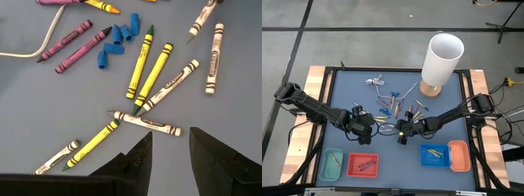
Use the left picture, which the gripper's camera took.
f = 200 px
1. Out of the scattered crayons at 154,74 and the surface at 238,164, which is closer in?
The surface at 238,164
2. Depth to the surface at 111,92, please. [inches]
9.5 in
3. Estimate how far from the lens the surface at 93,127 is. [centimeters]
24.3 cm
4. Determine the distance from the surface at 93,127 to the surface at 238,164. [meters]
0.198 m
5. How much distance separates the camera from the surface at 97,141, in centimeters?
23.2 cm
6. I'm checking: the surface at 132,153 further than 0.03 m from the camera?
Yes
